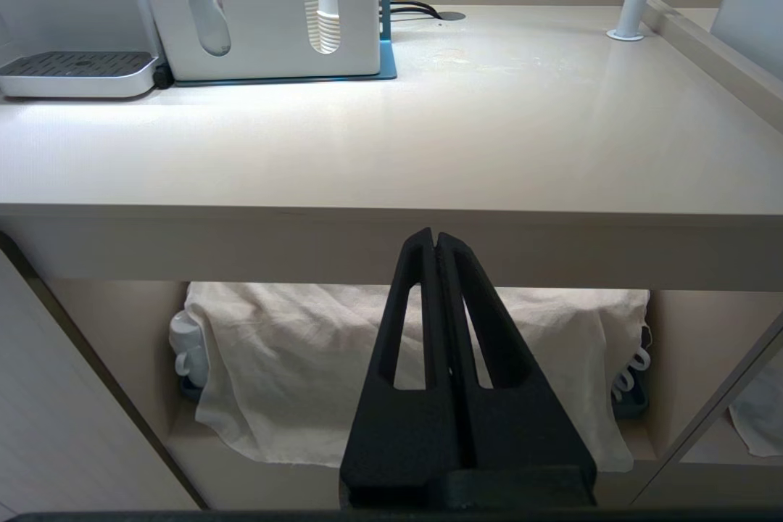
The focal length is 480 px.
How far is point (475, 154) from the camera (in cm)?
48.7
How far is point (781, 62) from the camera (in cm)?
59.1
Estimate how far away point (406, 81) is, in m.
0.635
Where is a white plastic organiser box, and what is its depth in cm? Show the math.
Pixel: (230, 38)
Endpoints: (162, 40), (378, 40)
Apparent size = 378 - 162 = 216 px
Physical size: about 27.5 cm
Depth = focal length * physical size / apparent size = 480 * 27.5 / 216 = 61.1 cm
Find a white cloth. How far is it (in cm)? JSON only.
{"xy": [288, 332], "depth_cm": 75.3}
